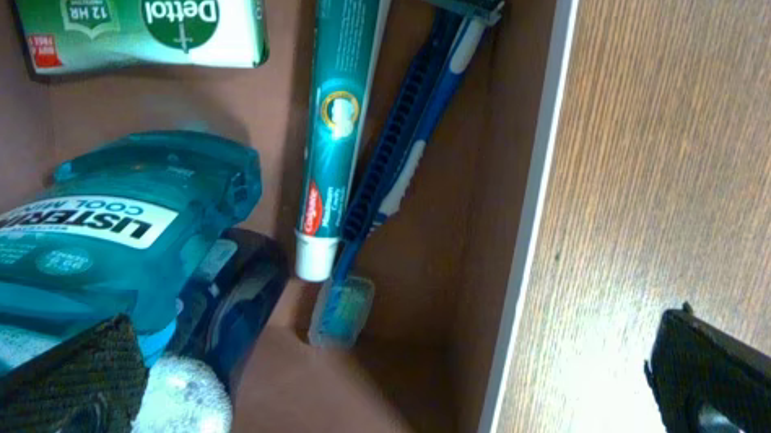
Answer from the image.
How far in front of the end effector tip, along its axis, is the blue mouthwash bottle at <91, 256>? Answer in inches. Around 1.4 inches to go.
State the lateral offset of the blue mouthwash bottle at <91, 256> with respect to the gripper tips. Answer in inches. My estimate is 3.0 inches left.
